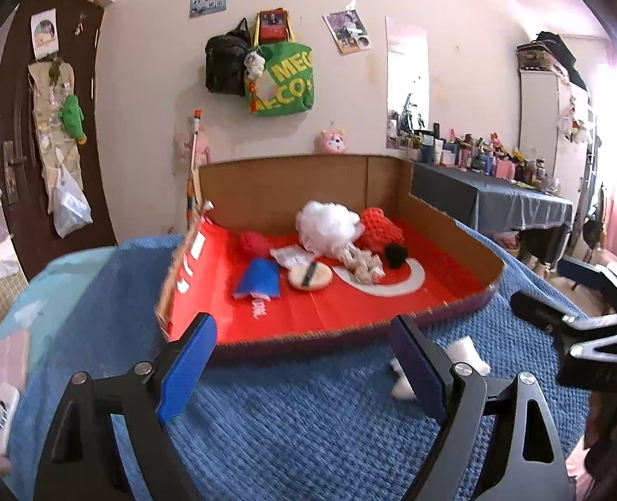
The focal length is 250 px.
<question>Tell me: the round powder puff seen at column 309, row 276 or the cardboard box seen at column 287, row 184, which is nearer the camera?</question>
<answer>the round powder puff</answer>
